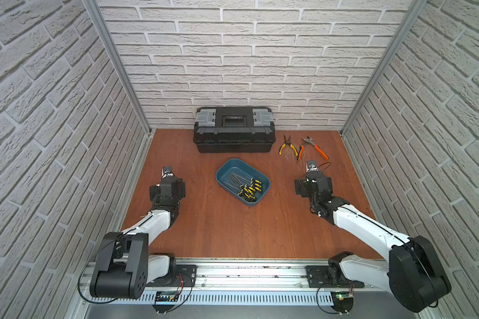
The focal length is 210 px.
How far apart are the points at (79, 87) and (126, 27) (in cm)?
32.2
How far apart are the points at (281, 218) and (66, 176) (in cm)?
81.1
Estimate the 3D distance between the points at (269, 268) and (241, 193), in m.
0.318
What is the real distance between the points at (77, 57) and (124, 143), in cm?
42.4
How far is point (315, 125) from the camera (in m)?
1.251
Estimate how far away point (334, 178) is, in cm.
103.1
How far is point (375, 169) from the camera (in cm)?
99.5
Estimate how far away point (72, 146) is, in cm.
69.2
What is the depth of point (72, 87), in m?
0.680
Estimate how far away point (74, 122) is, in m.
0.686
